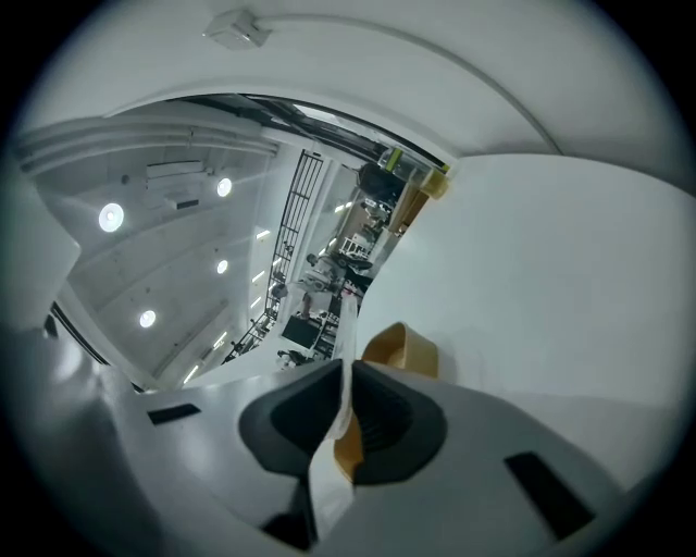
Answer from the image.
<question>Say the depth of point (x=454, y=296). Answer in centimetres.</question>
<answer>19.8 cm</answer>
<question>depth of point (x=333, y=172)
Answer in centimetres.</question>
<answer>445.7 cm</answer>
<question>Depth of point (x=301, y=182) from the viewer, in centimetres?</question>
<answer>493.9 cm</answer>
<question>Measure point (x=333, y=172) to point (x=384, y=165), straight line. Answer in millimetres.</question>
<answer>5106 mm</answer>
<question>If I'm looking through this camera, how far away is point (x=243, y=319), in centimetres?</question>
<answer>818.9 cm</answer>
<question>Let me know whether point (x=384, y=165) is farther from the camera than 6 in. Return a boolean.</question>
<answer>true</answer>
